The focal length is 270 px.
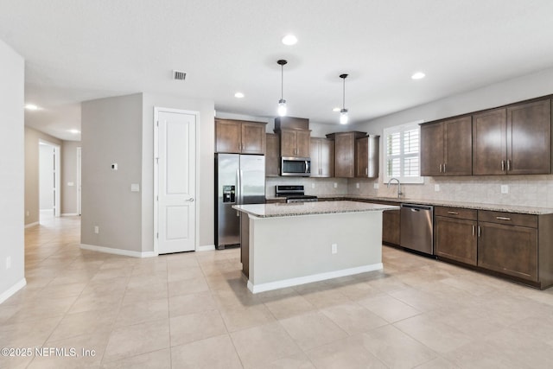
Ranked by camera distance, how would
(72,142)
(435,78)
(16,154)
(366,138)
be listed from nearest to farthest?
1. (16,154)
2. (435,78)
3. (366,138)
4. (72,142)

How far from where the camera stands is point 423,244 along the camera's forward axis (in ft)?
14.2

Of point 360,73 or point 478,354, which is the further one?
point 360,73

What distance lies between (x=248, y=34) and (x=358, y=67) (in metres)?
1.51

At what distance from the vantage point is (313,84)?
3.93 m

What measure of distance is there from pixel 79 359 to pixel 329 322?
189cm

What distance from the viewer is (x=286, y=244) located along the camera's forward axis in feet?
10.3

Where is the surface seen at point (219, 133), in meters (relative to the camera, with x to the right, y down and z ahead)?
(-1.07, -0.95, 5.01)

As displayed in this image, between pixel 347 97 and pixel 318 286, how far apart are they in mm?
3101

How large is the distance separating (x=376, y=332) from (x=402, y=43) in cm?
275

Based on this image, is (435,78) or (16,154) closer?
(16,154)

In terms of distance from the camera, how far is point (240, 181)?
195 inches

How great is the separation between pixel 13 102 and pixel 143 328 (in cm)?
282

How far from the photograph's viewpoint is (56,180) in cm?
895

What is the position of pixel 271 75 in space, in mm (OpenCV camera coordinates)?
(-64, -1467, 3609)

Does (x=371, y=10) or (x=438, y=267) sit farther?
(x=438, y=267)

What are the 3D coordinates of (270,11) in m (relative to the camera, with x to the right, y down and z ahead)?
(-0.05, -1.44, 2.23)

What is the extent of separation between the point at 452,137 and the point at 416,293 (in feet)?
8.60

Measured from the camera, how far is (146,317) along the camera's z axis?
2.43 meters

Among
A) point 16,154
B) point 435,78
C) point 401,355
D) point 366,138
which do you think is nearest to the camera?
point 401,355

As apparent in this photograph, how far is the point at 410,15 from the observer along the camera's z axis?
2.28 meters

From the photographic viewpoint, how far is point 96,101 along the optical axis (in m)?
4.64

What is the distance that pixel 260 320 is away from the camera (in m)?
2.38
